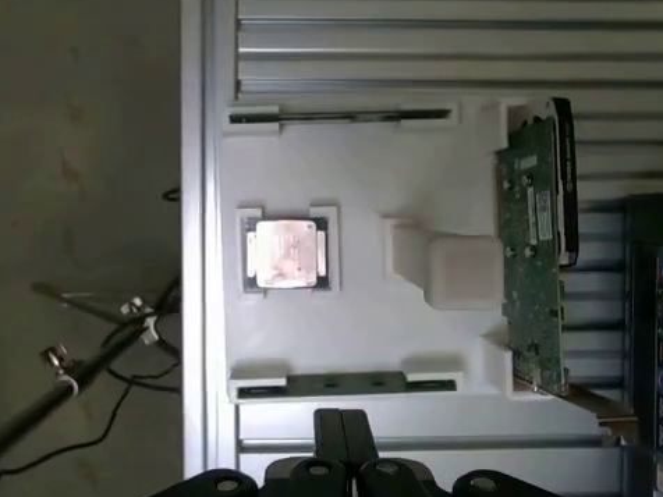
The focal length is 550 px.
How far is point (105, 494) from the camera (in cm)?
121.9
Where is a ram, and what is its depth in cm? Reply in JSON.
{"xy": [329, 382], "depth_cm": 34.5}
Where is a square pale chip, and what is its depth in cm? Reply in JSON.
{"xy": [283, 252], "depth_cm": 34.1}
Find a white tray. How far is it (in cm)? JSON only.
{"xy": [412, 178], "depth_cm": 35.4}
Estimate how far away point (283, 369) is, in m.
0.355
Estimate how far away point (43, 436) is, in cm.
122.3
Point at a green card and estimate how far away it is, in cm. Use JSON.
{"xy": [532, 281], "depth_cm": 30.3}
